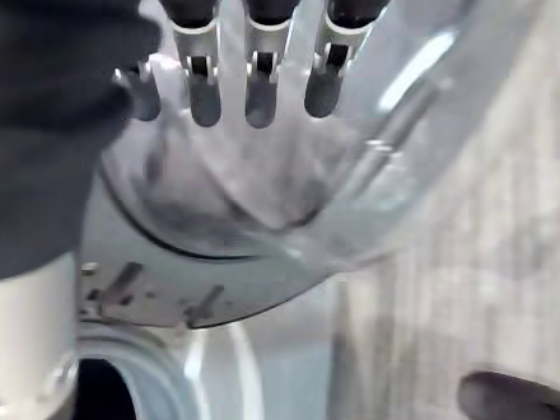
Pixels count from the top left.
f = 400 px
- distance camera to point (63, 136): 6 cm.
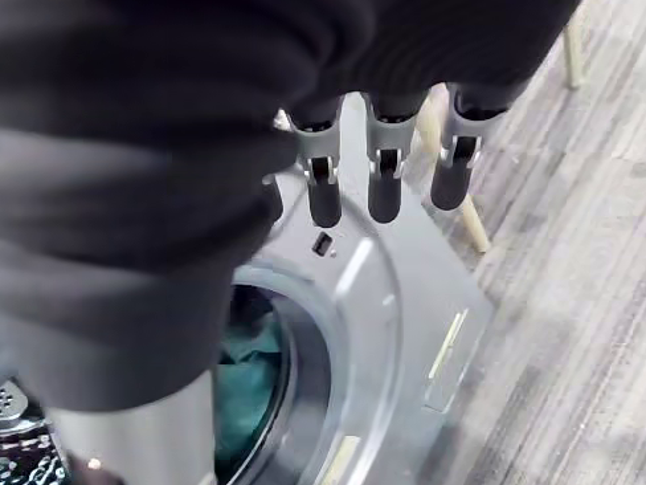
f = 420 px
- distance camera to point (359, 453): 43 cm.
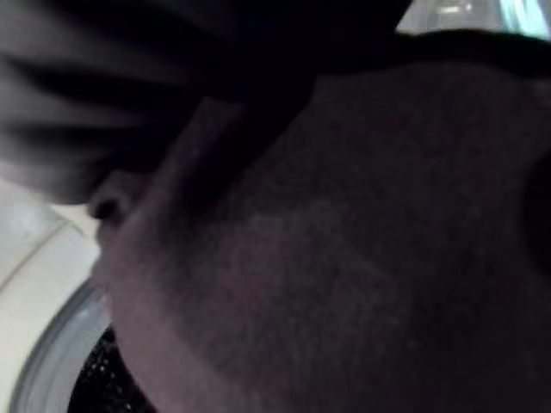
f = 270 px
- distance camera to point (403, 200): 7 cm.
